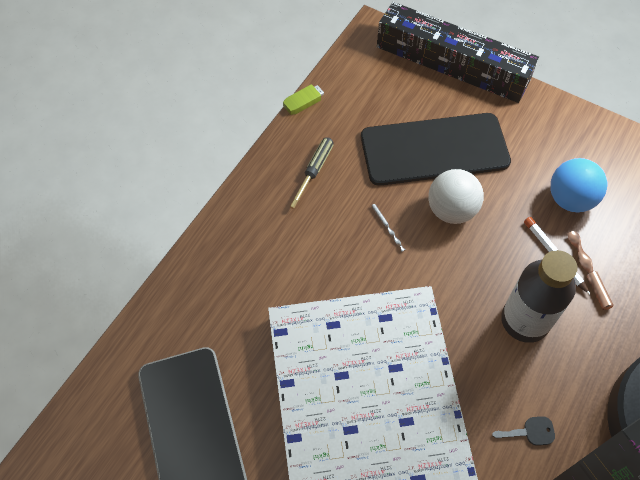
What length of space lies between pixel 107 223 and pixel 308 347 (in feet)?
3.688

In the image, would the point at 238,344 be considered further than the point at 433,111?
No

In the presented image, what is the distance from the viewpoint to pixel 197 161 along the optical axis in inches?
70.67

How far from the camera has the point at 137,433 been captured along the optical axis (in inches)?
27.08

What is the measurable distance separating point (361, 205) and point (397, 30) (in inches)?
8.79

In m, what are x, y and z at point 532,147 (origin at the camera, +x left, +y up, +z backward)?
(-0.240, 0.105, -0.842)

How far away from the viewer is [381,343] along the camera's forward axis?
707mm

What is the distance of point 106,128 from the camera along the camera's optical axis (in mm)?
1843

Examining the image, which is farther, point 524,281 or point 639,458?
point 524,281

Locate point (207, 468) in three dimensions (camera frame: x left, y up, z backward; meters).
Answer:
(0.100, -0.204, -0.665)

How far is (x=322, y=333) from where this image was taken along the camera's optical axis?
71.2 cm

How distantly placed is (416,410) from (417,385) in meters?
0.023

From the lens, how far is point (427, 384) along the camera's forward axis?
0.687 meters

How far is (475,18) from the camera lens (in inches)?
79.45

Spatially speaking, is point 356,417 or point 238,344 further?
point 238,344

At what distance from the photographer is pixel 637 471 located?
0.478m

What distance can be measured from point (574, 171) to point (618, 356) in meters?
0.189
